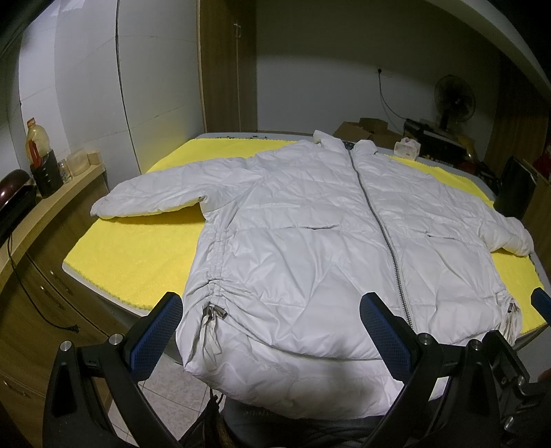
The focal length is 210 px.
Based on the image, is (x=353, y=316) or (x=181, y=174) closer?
(x=353, y=316)

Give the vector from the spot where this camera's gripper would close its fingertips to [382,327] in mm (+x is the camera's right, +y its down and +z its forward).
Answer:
(50, 9, -52)

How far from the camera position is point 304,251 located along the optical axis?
281mm

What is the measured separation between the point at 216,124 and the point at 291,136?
0.509 meters

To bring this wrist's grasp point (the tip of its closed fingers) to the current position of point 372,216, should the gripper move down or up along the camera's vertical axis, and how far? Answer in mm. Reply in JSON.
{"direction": "up", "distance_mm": 62}

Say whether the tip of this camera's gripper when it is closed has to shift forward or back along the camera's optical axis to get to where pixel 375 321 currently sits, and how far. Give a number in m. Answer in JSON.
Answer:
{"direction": "back", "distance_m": 0.046}

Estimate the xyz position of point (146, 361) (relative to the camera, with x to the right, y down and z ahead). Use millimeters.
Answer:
(-50, 53, 63)

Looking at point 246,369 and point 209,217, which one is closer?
point 246,369

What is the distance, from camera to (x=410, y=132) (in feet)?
4.655

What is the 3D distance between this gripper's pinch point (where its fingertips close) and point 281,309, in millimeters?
99

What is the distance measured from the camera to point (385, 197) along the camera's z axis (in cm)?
41.4

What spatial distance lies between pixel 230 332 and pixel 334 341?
10.7cm

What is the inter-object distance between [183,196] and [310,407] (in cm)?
35.3

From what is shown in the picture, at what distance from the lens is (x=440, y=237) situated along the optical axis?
29.2cm

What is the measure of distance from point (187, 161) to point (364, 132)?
4.147ft

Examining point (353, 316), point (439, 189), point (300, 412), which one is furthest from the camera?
point (439, 189)

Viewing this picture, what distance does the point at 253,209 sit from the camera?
35.8cm

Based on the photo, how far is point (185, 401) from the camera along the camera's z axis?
1.978ft

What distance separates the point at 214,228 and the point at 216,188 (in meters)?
0.085

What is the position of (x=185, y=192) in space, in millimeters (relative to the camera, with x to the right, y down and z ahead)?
(-155, -71, 360)

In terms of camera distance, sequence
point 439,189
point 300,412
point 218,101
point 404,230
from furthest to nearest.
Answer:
point 218,101 → point 439,189 → point 404,230 → point 300,412

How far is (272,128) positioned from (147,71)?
163.1 centimetres

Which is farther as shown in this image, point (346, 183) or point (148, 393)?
point (148, 393)

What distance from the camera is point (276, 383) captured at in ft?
0.524

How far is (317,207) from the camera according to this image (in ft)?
1.186

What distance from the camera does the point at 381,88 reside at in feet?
4.566

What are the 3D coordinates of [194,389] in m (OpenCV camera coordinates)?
(-0.316, 0.655, 0.650)
